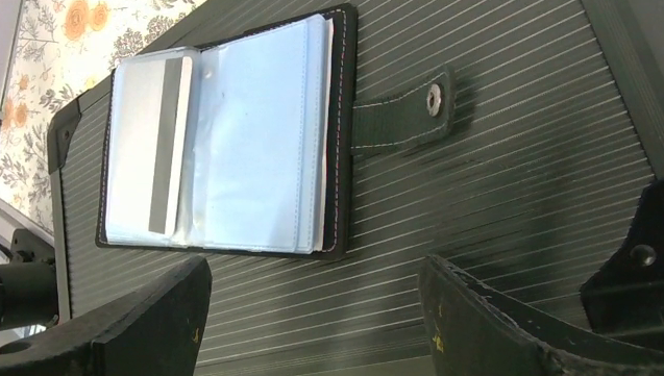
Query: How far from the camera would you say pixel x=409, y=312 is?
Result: ~15.9 cm
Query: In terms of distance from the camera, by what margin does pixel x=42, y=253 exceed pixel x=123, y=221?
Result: ~22.6 cm
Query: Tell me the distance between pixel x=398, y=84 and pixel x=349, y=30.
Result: ~3.1 cm
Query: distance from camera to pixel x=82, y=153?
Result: ~27.5 cm
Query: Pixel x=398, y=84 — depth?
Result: ~17.3 cm
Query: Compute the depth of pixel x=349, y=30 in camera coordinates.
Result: ~18.3 cm
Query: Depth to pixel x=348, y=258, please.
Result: ~17.3 cm
